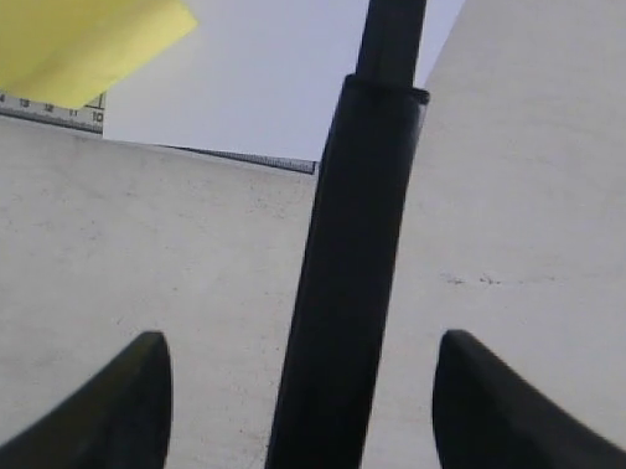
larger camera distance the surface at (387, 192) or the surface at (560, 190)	The surface at (560, 190).
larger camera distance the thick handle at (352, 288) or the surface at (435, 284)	The surface at (435, 284).
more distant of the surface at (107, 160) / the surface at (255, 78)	The surface at (107, 160).
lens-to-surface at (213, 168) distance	11 inches.
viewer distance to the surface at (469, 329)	12 inches.
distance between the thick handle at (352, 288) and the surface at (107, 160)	9 inches.
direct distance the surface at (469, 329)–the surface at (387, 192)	8 inches.
